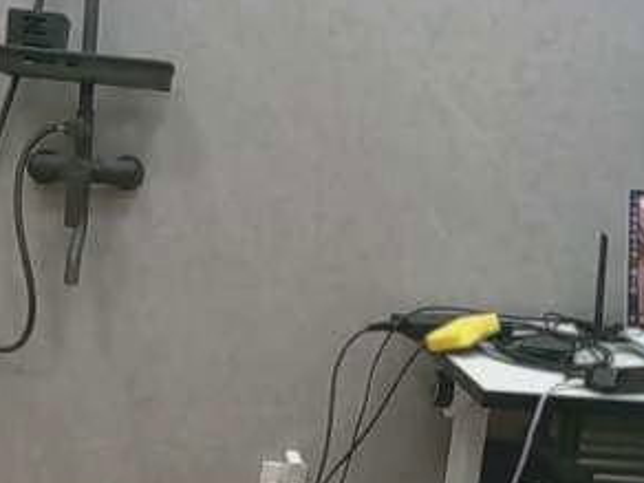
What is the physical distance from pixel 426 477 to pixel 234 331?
0.448m

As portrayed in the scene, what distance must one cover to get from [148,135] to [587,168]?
0.776 meters

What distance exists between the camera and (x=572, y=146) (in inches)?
62.43

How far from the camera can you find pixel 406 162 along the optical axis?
5.085 feet

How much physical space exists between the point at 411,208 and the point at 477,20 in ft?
1.108

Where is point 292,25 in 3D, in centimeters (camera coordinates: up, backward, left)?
(36.1, -149.9, 5.1)

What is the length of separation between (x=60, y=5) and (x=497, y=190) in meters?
0.809

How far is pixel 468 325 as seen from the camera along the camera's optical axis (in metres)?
1.272

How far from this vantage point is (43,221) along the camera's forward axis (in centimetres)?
147.6

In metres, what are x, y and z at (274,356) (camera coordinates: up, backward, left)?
(-0.207, -1.556, 0.085)

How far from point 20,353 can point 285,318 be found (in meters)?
0.470

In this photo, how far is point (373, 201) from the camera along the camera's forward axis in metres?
1.550

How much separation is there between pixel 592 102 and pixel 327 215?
0.508 metres

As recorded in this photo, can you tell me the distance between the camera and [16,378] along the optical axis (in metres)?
1.500

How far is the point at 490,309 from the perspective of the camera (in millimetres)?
1600

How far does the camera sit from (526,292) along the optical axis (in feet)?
5.264

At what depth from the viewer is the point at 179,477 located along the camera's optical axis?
61.29 inches

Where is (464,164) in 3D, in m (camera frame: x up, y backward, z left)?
(0.133, -1.564, -0.249)
